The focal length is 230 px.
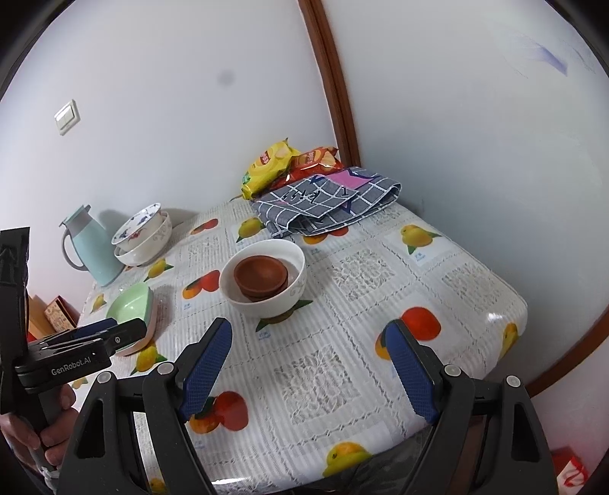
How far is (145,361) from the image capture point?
0.940ft

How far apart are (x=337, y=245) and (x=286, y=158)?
0.282m

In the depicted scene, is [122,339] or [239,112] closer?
[122,339]

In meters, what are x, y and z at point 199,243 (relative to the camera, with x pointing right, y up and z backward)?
(-0.257, 0.037, -0.508)

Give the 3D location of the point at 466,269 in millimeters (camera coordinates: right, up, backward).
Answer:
(225, -13, -282)

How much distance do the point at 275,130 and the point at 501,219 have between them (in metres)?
0.635

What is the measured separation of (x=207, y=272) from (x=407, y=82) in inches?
22.64

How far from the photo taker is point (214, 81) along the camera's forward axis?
18.69 inches

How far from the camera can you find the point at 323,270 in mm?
358

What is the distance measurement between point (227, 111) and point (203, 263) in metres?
0.441

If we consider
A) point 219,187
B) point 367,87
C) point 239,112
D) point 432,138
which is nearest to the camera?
point 432,138

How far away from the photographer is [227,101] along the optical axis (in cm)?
52.5

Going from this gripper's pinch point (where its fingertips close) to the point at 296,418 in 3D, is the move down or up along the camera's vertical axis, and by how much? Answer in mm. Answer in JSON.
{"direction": "down", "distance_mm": 129}

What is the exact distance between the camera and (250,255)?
347 millimetres

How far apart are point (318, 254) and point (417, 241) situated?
0.538ft

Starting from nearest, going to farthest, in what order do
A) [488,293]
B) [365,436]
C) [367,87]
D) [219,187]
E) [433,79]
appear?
[365,436]
[488,293]
[433,79]
[367,87]
[219,187]

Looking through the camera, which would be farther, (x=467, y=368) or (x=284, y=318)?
(x=284, y=318)

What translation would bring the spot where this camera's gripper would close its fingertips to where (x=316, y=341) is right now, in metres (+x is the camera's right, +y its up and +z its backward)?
(0.007, -0.062, -0.142)

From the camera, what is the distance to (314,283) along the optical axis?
0.342m

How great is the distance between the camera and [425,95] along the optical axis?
1.119 ft

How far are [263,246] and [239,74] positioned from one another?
540mm

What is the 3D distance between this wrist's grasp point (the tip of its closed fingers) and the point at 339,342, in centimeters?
15.2

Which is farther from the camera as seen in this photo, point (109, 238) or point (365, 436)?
point (109, 238)

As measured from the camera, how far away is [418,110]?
1.264ft

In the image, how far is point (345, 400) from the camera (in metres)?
0.208

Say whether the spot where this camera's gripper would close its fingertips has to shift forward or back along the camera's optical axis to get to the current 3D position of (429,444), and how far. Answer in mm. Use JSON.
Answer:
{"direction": "back", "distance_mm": 86}

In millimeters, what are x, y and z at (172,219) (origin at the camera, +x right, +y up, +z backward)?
(-430, 126, -644)
